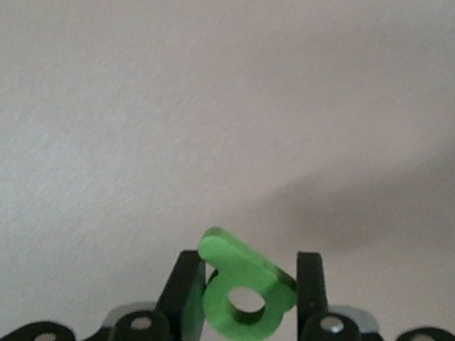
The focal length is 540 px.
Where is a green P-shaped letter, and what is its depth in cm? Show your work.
Position in the image: (240, 267)
Edge pixels: (210, 322), (259, 255)
Size in the image = √((259 - 210)² + (322 - 255)²) = 83 px
True size ≈ 2.4 cm
Depth = focal length × true size / size in the image = 540 × 2.4 / 83 = 15.6 cm
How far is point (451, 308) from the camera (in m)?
0.204
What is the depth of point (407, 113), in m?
0.203
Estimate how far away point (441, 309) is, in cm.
20.4
